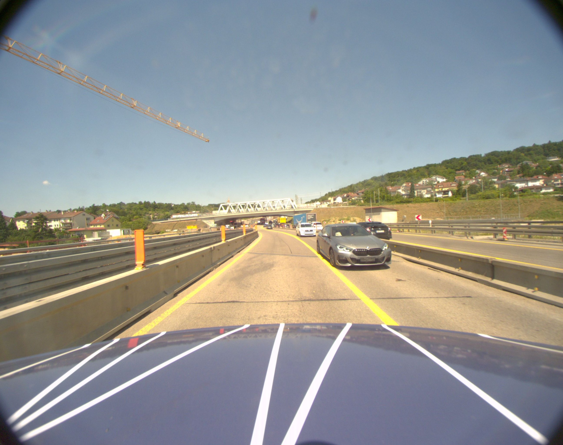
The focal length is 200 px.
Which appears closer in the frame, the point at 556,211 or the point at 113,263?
the point at 113,263

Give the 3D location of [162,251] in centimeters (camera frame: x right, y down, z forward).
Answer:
(-370, 82, 610)

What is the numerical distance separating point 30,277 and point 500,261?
12472mm

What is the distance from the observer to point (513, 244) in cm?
1069

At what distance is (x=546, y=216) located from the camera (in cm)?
6105

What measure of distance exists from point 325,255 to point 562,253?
32.0 feet

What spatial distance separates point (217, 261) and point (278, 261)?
2.68 meters

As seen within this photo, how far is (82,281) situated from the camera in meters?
3.67

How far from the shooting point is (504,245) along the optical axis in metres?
10.8

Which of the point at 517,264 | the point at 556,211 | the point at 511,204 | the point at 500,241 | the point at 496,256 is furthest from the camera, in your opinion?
the point at 511,204

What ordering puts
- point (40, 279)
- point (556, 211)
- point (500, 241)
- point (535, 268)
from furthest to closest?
point (556, 211) > point (500, 241) > point (535, 268) > point (40, 279)

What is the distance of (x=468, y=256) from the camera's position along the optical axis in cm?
827

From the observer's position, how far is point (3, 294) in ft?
8.73

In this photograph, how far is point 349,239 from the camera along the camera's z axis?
7.67 meters

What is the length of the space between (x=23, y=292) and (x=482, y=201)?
108102 millimetres

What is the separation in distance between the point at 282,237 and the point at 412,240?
12.1m

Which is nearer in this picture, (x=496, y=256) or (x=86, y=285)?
(x=86, y=285)

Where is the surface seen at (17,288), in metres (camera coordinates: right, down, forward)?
(-3.82, 0.91, 2.84)

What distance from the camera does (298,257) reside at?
31.6 feet

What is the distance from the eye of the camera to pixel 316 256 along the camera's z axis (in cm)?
952

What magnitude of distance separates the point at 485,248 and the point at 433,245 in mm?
2225

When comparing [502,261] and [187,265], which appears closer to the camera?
[187,265]

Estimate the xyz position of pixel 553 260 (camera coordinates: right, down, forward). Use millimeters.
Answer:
(9696, 1295, 7080)
